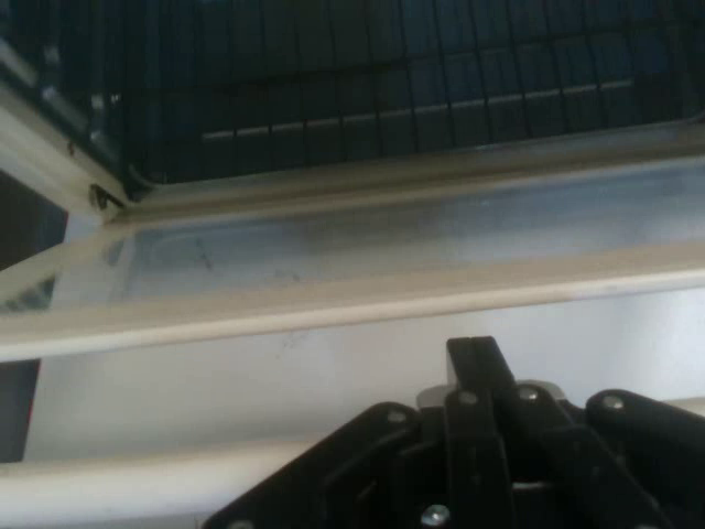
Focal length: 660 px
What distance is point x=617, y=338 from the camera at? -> About 41.9 cm.
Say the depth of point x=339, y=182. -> It's 44.0 cm away.
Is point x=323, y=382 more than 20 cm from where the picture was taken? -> yes
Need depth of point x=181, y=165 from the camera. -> Around 45.6 cm.
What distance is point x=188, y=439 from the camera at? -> Approximately 42.5 cm.
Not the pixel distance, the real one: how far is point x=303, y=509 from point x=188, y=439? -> 34.4 cm
